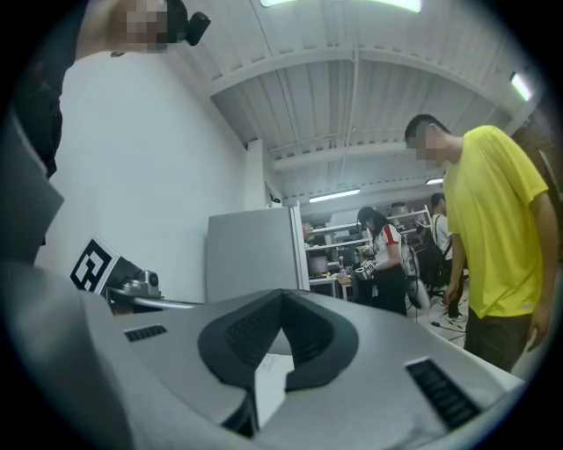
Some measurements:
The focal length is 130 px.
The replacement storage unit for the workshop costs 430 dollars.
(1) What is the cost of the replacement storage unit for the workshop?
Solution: The replacement storage unit costs 430 dollars.
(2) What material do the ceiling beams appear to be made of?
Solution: Painted metal
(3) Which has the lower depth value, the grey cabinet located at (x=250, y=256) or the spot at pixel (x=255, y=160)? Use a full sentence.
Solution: Between the grey cabinet located at (x=250, y=256) and the spot at pixel (x=255, y=160), the one more in the foreground is the grey cabinet located at (x=250, y=256).
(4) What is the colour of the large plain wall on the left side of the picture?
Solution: White
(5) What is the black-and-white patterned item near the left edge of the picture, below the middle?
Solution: A square printed marker tag
